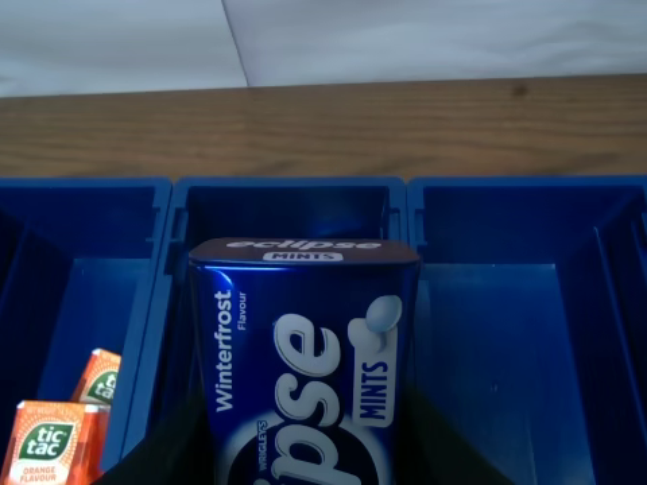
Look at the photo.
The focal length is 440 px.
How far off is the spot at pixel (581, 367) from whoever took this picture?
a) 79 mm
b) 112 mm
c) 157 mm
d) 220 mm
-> d
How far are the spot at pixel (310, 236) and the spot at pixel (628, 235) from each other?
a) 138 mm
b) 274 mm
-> a
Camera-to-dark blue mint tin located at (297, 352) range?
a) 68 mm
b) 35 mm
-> a
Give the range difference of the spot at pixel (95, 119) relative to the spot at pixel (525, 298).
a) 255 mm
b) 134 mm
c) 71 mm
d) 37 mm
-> c
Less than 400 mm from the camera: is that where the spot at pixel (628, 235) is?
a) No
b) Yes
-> b
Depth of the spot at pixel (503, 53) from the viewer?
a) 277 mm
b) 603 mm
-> a
